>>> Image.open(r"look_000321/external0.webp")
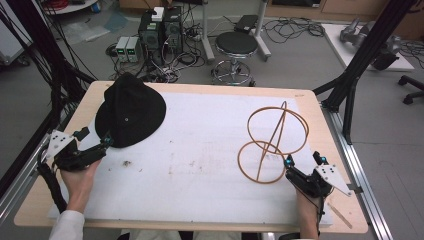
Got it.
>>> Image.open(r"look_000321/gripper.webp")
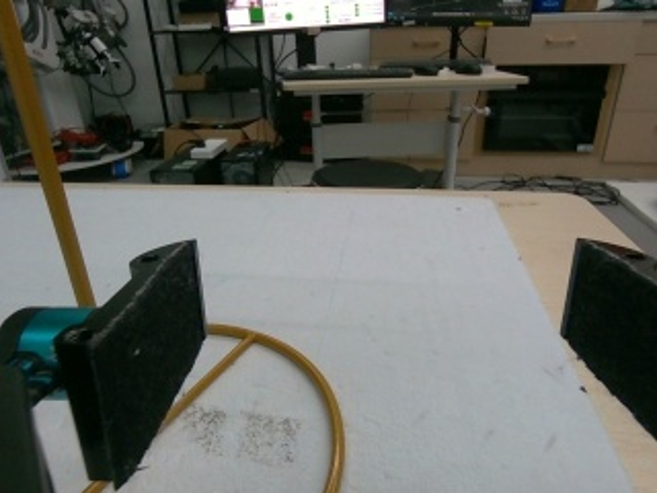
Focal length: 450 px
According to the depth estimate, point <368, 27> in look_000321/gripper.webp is 168 cm from the camera.
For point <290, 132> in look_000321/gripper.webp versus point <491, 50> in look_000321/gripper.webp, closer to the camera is point <491, 50> in look_000321/gripper.webp.
